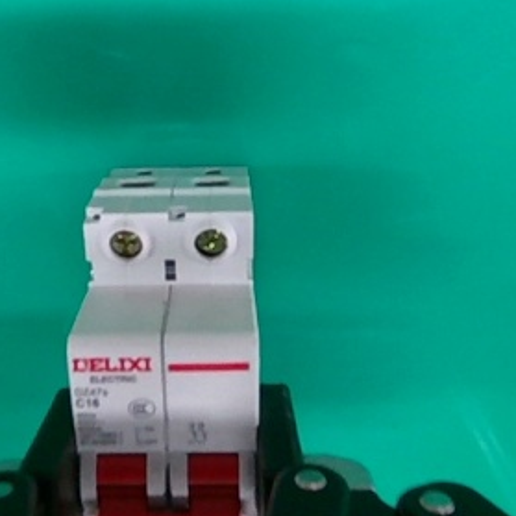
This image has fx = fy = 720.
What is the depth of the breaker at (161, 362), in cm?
13.3
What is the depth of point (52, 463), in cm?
12.7
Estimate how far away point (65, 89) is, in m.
0.185
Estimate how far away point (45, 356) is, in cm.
20.7
